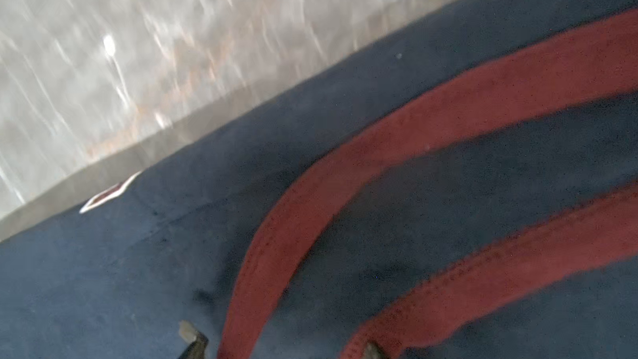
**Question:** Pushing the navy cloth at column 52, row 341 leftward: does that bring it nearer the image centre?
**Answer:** no

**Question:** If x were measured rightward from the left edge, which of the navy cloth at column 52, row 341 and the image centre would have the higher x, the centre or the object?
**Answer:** the centre

